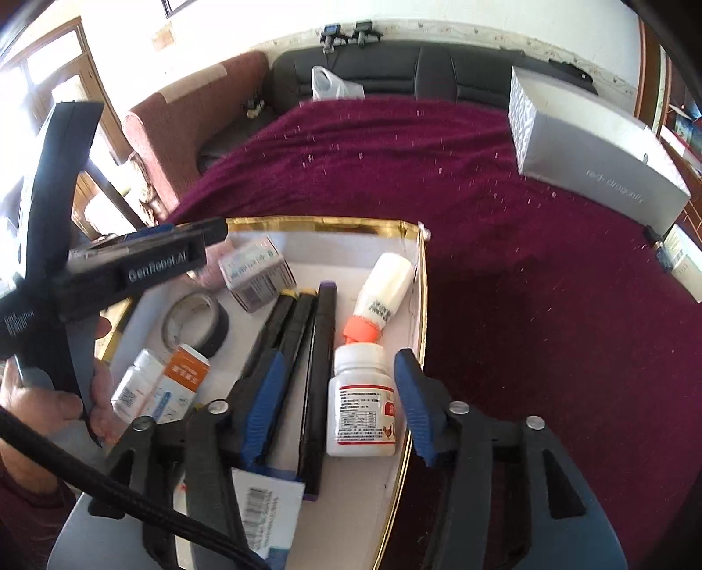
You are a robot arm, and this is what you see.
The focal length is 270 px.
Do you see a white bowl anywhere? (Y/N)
N
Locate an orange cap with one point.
<362, 329>
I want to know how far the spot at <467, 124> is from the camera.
34.2 centimeters
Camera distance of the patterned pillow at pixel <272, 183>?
no patterned pillow in this image
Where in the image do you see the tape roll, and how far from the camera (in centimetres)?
<197, 322>, 19.8 centimeters
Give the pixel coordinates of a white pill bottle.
<361, 403>
